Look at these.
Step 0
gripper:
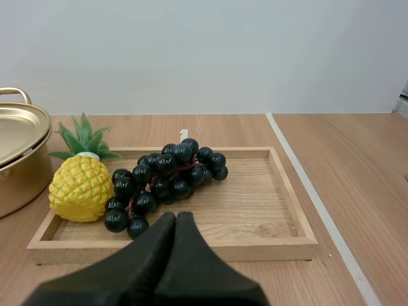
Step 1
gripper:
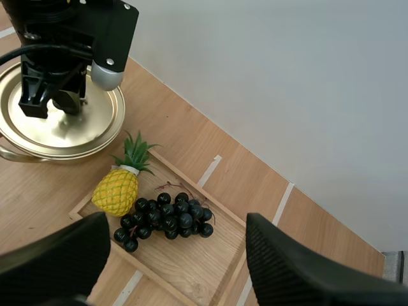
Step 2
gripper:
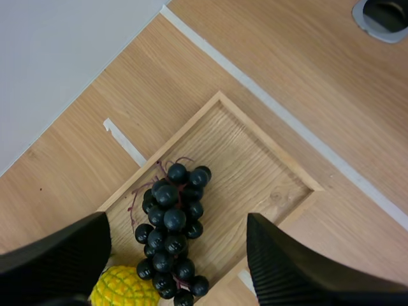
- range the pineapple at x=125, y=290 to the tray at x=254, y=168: 18 cm
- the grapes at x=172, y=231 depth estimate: 23 cm
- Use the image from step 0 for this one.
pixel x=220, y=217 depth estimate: 27 cm
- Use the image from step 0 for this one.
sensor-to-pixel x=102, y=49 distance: 41 cm
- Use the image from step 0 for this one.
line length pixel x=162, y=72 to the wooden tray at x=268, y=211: 30 cm
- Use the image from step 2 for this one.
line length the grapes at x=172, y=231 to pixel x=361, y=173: 21 cm
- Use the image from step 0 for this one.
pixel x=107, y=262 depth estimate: 7 cm
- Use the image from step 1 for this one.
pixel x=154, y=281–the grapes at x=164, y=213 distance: 11 cm
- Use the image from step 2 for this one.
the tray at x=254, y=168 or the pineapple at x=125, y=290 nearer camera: the pineapple
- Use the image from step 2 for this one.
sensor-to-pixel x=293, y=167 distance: 26 cm
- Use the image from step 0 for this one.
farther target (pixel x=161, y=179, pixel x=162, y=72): pixel x=162, y=72
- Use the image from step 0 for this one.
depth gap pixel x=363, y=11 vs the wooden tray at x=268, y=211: 12 cm
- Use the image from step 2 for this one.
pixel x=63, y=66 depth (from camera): 30 cm
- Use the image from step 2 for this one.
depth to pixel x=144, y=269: 25 cm
